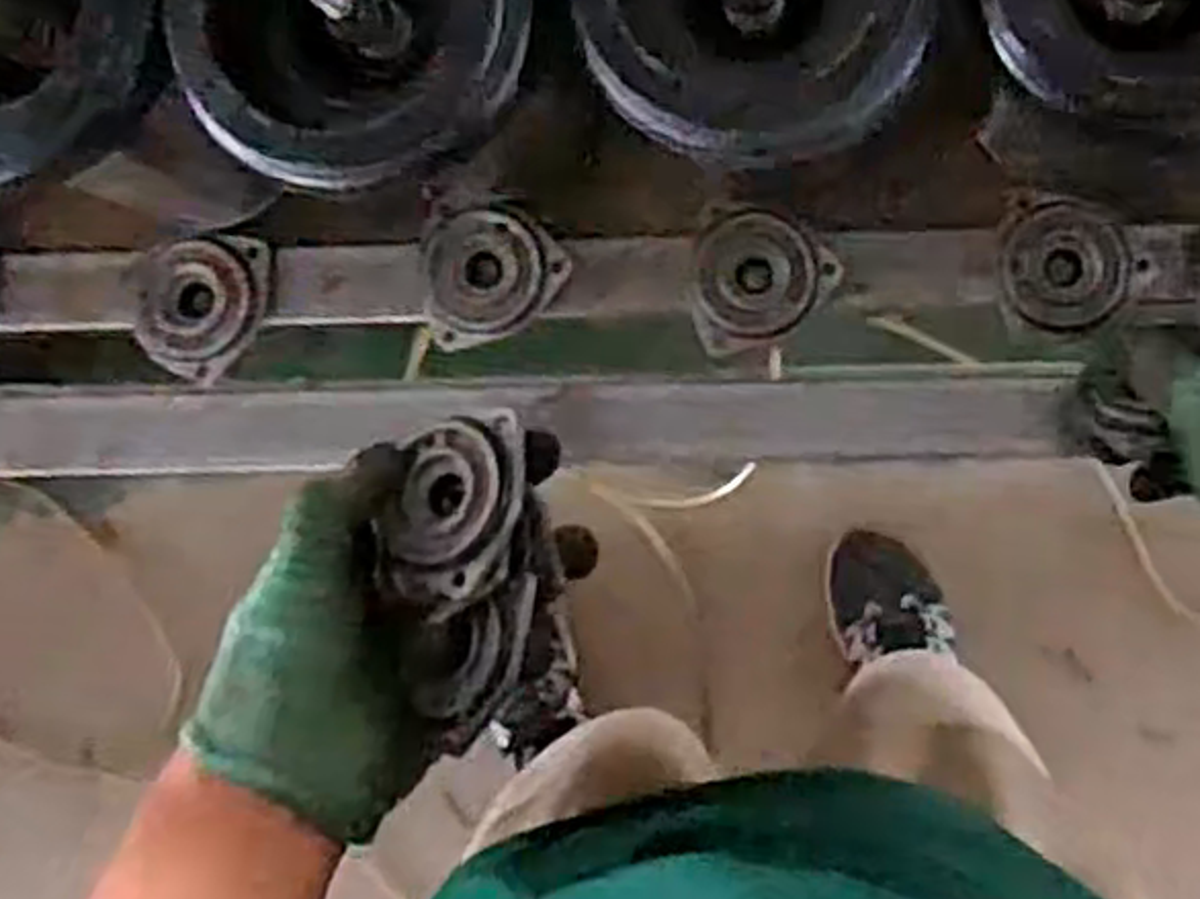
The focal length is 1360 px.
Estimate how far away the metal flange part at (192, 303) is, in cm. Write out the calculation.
Edge pixels: (200, 237), (200, 388)
True size ≈ 6.8 cm
Size in pixels = 388 − 237 = 151 px
Depth = focal length × true size / size in pixels = 1360 × 6.8 / 151 = 61.2 cm
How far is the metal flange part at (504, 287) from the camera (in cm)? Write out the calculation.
Edge pixels: (419, 272), (571, 272)
True size ≈ 6.8 cm
Size in pixels = 571 − 419 = 152 px
Depth = focal length × true size / size in pixels = 1360 × 6.8 / 152 = 60.8 cm
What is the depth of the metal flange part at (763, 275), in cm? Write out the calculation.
Edge pixels: (761, 210), (761, 355)
True size ≈ 6.3 cm
Size in pixels = 355 − 210 = 145 px
Depth = focal length × true size / size in pixels = 1360 × 6.3 / 145 = 59.1 cm
